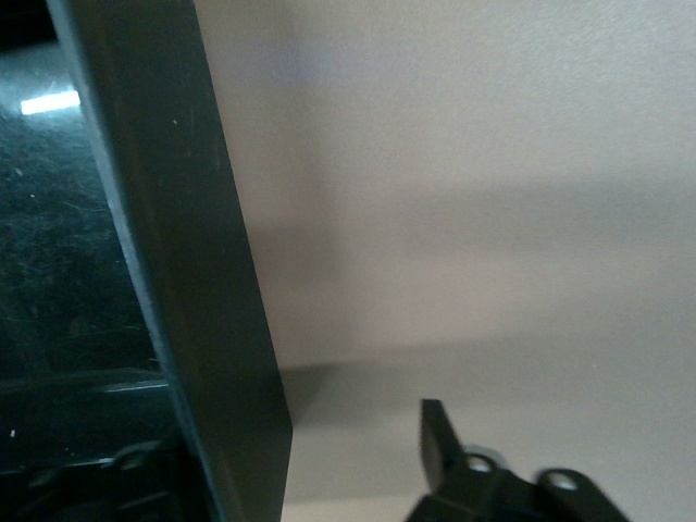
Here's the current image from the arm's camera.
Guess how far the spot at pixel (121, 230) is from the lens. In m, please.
0.087
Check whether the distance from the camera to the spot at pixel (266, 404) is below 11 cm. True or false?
false
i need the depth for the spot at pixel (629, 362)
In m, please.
0.200
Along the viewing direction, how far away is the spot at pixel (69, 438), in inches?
8.9
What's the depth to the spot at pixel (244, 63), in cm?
17.3
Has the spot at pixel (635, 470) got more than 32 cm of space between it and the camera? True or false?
false
